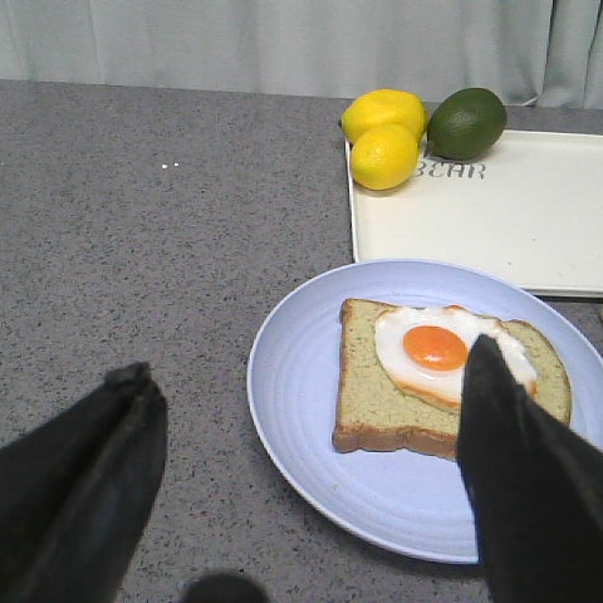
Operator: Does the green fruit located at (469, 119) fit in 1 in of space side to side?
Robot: No
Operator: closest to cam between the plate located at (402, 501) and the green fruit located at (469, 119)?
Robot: The plate is nearer the lens.
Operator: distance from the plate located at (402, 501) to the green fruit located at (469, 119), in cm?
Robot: Approximately 39.1 cm.
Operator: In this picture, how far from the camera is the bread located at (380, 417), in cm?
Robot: 35.5 cm.
